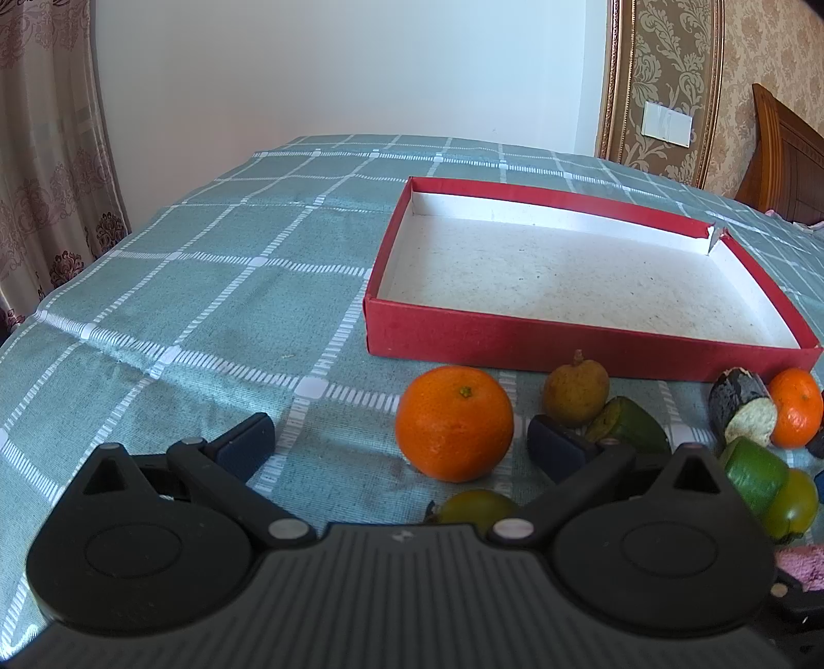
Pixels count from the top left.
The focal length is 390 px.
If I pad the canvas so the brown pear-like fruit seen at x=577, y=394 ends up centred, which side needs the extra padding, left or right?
Right

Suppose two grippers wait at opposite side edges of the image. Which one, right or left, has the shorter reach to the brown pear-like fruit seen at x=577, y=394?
Right

